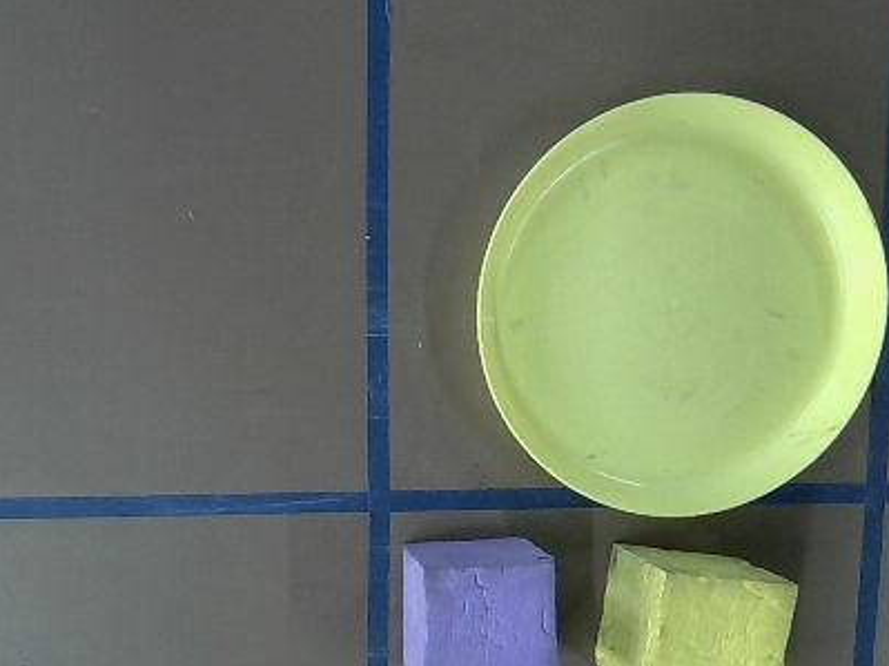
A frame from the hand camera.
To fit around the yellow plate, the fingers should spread 18.4 cm.
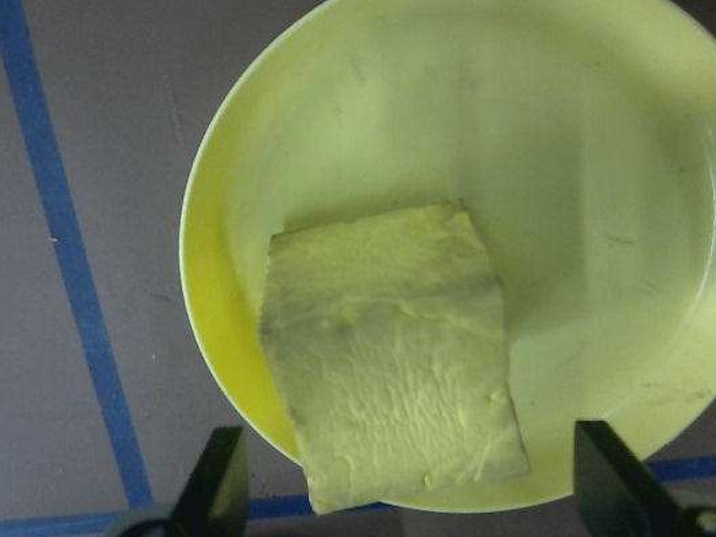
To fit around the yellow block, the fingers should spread 6.0 cm.
